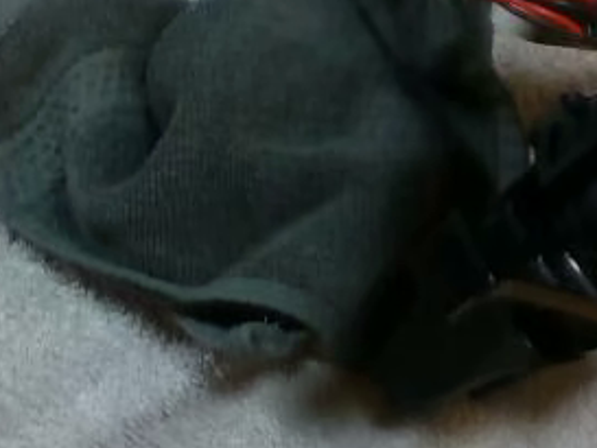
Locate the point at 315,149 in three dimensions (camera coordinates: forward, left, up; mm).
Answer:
(372, -5, 21)

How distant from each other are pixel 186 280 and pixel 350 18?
95mm

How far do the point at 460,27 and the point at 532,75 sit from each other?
6.95 inches

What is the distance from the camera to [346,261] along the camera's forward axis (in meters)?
0.37

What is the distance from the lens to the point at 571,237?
352 mm

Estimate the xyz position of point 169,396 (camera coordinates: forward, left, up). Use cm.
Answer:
(41.9, 4.1, -5.4)

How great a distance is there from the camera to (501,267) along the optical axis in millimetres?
350

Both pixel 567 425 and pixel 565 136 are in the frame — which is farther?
pixel 567 425

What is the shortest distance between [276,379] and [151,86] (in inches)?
4.02

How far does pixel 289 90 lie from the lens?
37.2 cm

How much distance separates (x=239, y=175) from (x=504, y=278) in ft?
0.27

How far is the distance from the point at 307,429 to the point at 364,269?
7.4 centimetres

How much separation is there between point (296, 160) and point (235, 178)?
2.0 centimetres

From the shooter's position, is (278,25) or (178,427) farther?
(178,427)

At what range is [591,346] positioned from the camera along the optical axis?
388mm

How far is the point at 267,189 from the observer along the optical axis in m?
0.38

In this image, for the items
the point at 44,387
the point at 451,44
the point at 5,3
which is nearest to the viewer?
the point at 451,44

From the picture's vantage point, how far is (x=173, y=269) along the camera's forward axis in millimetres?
406

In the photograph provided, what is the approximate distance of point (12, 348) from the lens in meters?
0.41

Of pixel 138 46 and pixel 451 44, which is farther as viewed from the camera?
pixel 138 46

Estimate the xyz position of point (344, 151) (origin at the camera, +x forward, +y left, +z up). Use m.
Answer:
(0.369, -0.013, 0.020)

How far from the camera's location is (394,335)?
0.39 m

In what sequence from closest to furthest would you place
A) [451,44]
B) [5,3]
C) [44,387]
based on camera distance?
[451,44] → [44,387] → [5,3]
